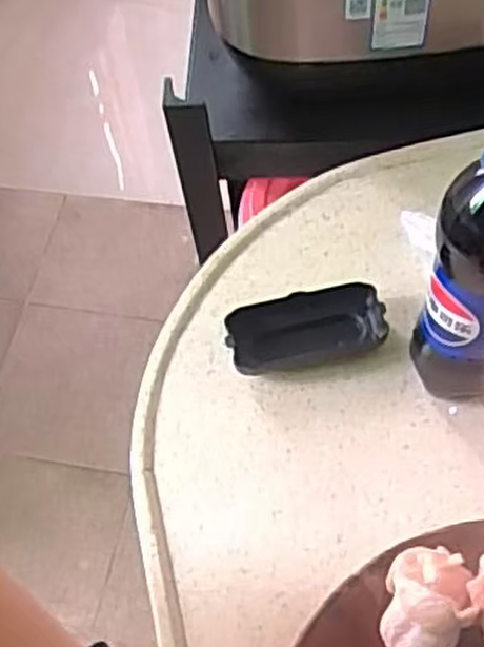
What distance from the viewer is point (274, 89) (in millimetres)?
777

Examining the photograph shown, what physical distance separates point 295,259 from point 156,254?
1.008m

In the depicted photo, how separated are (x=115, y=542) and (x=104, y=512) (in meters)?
0.054

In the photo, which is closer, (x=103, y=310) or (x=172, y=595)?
(x=172, y=595)

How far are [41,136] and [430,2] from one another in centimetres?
153.5

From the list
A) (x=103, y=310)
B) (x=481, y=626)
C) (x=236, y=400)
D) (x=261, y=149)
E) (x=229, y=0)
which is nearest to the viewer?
(x=481, y=626)

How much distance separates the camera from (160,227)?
1.642m

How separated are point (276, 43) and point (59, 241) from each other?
106.3 centimetres

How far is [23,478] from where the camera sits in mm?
1447

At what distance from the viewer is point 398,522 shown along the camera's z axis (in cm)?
53.9

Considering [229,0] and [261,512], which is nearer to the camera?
[261,512]

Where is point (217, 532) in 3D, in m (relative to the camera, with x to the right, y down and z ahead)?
(-0.016, 0.137, 0.547)

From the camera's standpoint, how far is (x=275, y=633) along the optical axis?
1.661 ft

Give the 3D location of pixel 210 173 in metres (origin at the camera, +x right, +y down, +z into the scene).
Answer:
(-0.030, -0.145, 0.818)

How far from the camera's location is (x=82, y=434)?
4.866 feet

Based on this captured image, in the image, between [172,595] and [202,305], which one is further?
[202,305]

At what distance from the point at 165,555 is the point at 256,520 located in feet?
0.207

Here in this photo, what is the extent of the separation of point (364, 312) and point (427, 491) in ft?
0.453

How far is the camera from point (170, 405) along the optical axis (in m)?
0.595

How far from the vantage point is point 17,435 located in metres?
1.496

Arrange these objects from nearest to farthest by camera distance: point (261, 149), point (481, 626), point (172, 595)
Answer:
point (481, 626) < point (172, 595) < point (261, 149)

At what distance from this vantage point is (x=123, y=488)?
1421 mm

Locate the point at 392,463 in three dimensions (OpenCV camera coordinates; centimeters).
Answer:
(10.2, 9.4, 56.0)
